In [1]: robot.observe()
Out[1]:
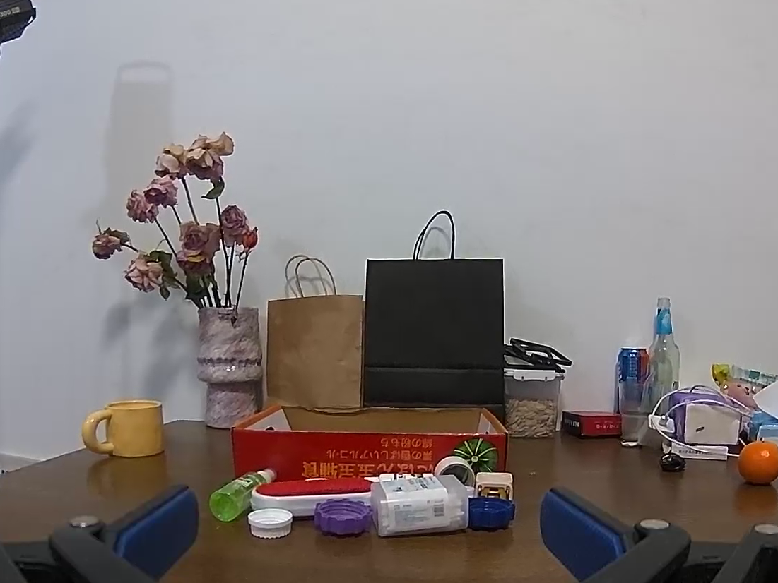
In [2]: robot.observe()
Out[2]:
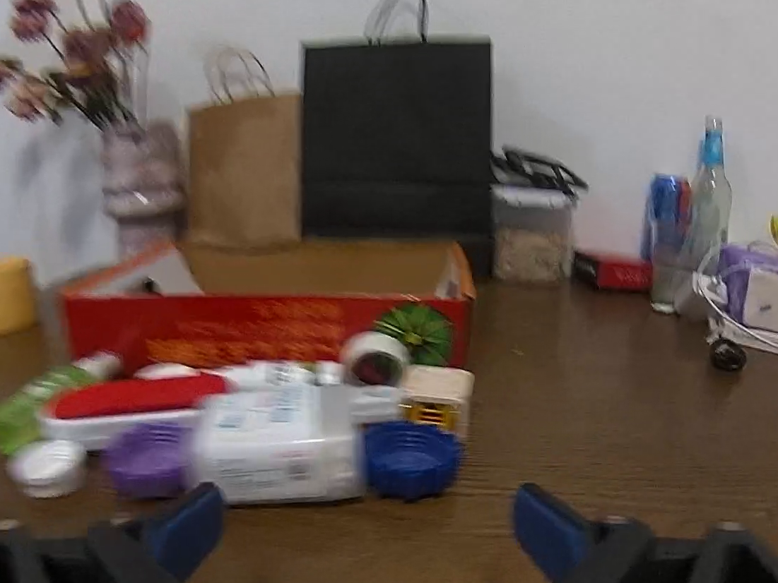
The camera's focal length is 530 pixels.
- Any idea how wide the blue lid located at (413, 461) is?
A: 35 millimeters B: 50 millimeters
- B: 50 millimeters
